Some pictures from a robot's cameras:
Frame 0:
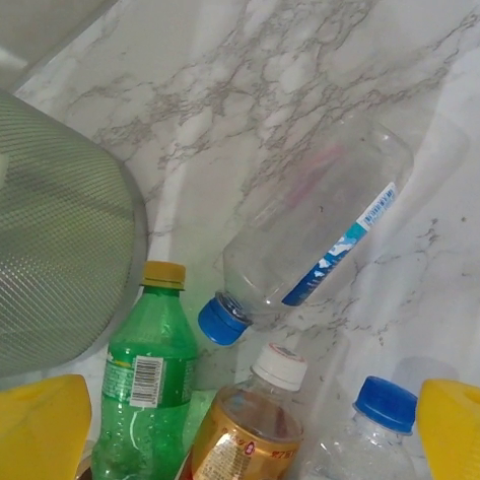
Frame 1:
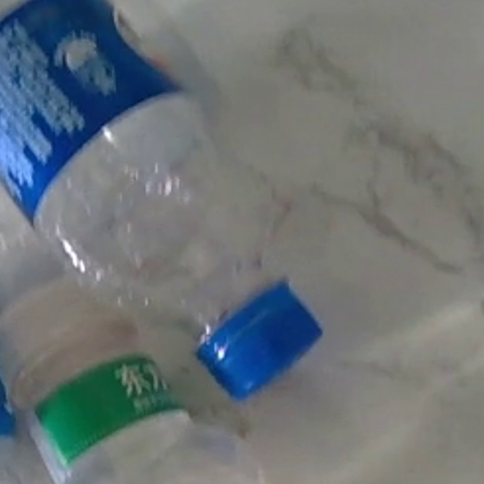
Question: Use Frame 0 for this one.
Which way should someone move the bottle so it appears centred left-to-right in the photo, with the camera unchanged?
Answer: right

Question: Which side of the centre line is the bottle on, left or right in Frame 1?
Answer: left

